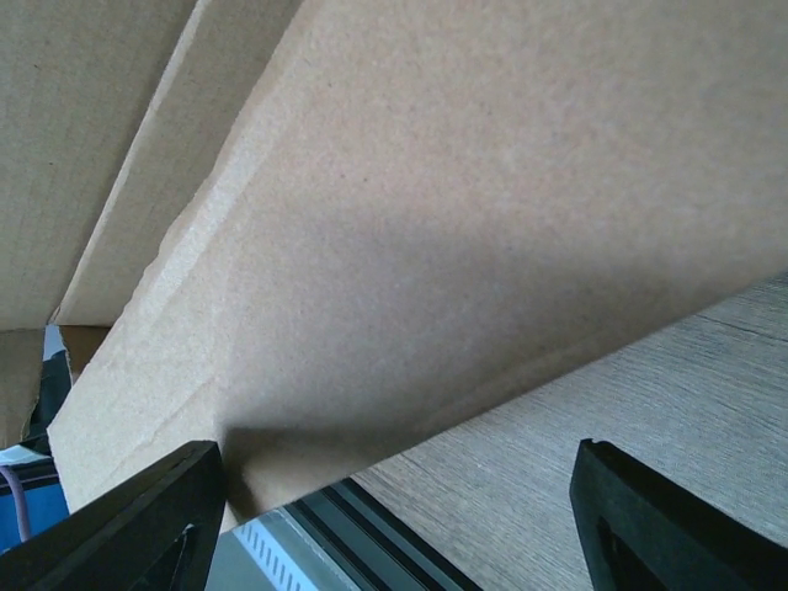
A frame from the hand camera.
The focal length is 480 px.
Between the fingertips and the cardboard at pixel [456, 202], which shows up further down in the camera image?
the fingertips

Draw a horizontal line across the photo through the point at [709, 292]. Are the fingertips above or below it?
below

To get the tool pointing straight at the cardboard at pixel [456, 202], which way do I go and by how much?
right by 8 mm and up by 55 mm

